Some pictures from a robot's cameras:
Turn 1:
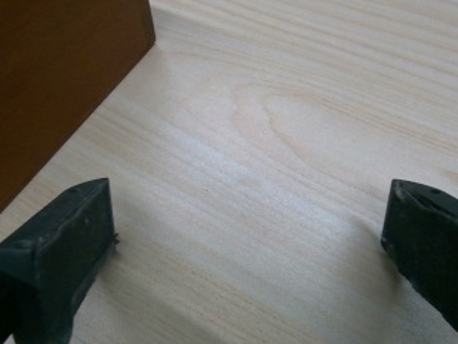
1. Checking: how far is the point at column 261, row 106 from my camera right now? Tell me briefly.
5.0 in or so.
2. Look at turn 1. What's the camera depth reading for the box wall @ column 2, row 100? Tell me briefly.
Roughly 3.4 in from the viewpoint.
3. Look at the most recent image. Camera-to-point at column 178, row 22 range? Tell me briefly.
About 5.9 in.
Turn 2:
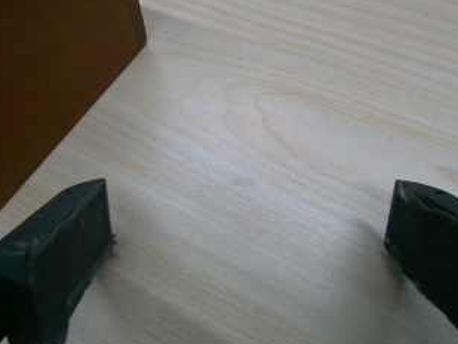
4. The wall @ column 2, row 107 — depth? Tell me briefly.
Depth: 3.5 in.
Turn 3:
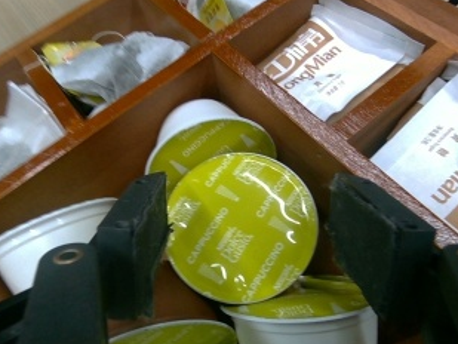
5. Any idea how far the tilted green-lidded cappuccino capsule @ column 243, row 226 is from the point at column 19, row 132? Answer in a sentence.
I'd say 4.3 in.
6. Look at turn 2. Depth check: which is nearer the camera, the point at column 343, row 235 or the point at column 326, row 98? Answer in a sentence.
The point at column 343, row 235 is nearer.
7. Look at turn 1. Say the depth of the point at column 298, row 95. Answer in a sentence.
That's 5.1 in.
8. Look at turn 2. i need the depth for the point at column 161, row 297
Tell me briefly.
Estimated at 3.6 in.
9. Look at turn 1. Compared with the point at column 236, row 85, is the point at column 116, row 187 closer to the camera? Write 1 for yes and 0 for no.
1
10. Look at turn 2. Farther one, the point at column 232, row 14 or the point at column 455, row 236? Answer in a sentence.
My answer is the point at column 232, row 14.
